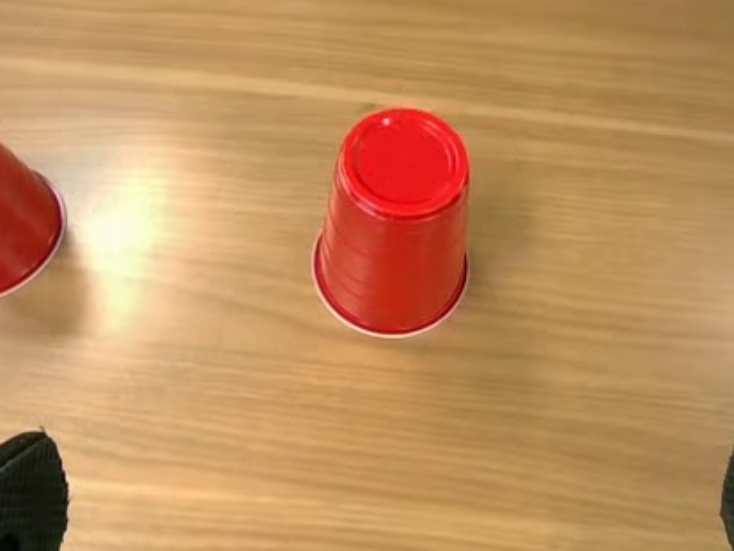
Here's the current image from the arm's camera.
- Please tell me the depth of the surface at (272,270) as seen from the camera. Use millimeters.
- Measured from the camera, the surface at (272,270) is 424 millimeters away.
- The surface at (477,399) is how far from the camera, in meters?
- From where the picture was taken, the surface at (477,399) is about 0.395 meters away.
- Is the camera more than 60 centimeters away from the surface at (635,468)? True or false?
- False
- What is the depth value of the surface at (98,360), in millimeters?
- The z-distance from the camera to the surface at (98,360) is 398 millimeters.
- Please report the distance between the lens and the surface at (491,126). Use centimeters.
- From the lens, the surface at (491,126) is about 47.3 centimeters away.
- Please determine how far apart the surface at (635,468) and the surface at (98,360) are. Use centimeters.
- The actual distance between the surface at (635,468) and the surface at (98,360) is close to 30.5 centimeters.
